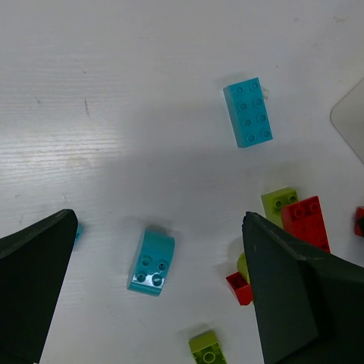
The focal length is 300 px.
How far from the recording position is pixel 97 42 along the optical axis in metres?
0.284

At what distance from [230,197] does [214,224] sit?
0.110 ft

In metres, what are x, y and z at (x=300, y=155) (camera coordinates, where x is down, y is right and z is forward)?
(-0.029, 0.130, 0.332)

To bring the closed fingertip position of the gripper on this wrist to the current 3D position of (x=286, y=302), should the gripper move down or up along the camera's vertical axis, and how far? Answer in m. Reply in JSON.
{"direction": "down", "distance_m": 0.019}

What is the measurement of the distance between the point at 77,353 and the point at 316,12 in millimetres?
446

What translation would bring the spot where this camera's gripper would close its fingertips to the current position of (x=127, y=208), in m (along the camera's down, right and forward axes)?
(0.009, -0.044, 0.159)

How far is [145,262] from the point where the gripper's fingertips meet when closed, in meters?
0.144

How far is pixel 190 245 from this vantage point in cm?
32.5

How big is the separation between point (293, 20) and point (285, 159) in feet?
0.472

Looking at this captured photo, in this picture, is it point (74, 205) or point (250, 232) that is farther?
point (74, 205)

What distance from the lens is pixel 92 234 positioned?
305mm

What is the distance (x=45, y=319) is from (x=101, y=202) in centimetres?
19.6

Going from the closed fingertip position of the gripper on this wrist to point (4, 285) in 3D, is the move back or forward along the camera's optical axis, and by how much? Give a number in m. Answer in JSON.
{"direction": "back", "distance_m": 0.064}

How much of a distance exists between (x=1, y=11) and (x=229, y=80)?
0.744ft

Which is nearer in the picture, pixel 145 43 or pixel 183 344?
pixel 145 43

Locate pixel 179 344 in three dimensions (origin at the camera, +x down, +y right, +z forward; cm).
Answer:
(18.6, -0.3, 33.7)

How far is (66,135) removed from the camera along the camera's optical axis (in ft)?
0.949

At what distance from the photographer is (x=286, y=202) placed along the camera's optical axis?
1.029 ft

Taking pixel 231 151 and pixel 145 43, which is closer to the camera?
pixel 145 43

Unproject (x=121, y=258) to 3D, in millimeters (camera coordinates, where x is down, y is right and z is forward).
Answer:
(82, -64, 314)

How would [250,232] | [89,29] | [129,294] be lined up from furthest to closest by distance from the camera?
[129,294] → [89,29] → [250,232]

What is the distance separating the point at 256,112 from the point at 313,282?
0.245 metres

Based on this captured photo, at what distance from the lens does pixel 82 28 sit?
0.280m

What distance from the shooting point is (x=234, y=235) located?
33.1 cm

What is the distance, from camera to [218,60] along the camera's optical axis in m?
0.305

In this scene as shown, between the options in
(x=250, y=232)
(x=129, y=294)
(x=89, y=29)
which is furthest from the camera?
(x=129, y=294)

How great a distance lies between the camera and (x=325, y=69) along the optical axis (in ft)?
1.064
